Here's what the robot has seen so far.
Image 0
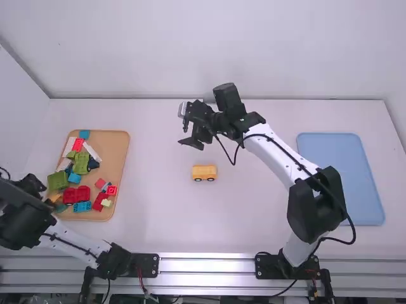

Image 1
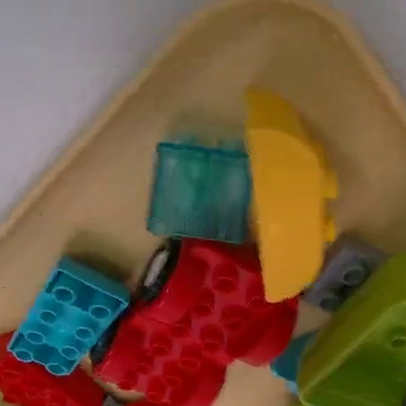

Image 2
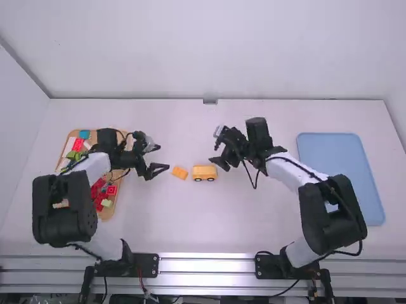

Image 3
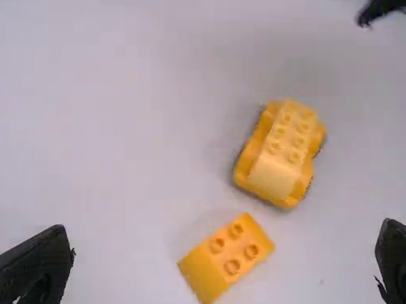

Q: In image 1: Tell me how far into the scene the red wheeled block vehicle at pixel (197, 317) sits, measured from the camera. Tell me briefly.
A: I'd estimate 6.6 inches.
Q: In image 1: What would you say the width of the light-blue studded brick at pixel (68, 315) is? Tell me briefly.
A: 1.3 inches, roughly.
